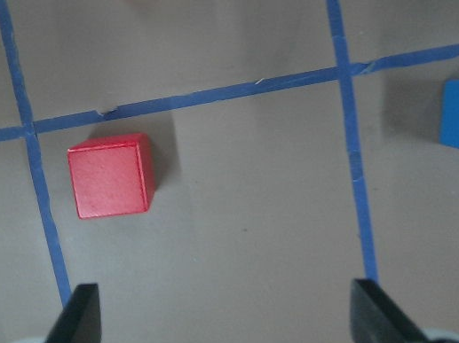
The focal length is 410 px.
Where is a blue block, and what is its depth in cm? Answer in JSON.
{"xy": [457, 126], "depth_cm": 29.0}
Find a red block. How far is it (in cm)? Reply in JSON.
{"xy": [110, 167], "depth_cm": 27.0}
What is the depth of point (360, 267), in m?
0.326
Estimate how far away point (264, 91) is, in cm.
31.0
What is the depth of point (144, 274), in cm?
33.1
